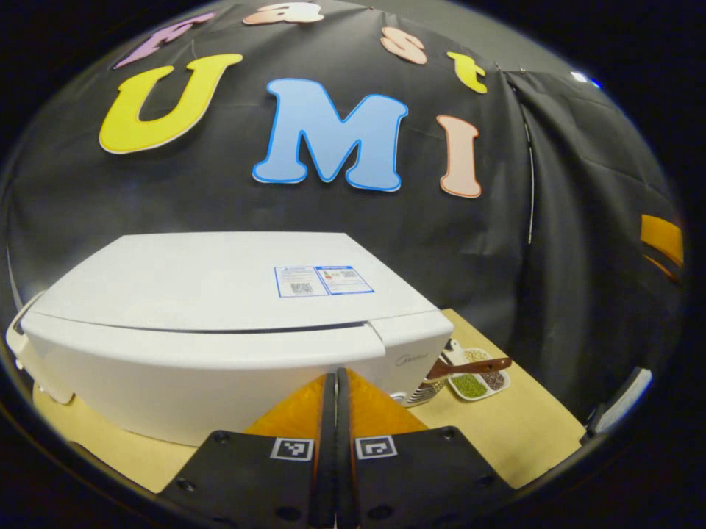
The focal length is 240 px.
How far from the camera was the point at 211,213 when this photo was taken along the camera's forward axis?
1.420 feet

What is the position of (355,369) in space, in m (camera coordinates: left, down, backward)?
(-0.003, 0.083, -0.151)

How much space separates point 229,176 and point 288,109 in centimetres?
22.3

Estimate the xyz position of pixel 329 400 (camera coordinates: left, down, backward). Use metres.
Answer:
(0.010, 0.079, -0.101)

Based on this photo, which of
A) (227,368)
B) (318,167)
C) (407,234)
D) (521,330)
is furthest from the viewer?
(521,330)

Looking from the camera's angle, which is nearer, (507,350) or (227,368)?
(227,368)

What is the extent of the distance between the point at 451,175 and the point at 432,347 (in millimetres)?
616

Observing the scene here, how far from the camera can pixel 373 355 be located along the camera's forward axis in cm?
15.2

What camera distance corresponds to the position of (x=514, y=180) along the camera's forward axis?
2.261 feet

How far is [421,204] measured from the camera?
0.618 metres

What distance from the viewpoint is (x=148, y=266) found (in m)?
0.182

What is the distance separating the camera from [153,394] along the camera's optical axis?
10.4 centimetres

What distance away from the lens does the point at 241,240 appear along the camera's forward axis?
0.297 m

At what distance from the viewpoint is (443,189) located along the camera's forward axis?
2.048ft

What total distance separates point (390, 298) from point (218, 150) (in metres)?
0.479

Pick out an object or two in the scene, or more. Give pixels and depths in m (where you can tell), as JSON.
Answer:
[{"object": "white microwave oven", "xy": [206, 323], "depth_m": 0.135}, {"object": "table", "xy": [507, 433]}, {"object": "wire basket", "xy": [420, 391]}]

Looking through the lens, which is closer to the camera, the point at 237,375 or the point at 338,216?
the point at 237,375

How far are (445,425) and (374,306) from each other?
0.356 metres
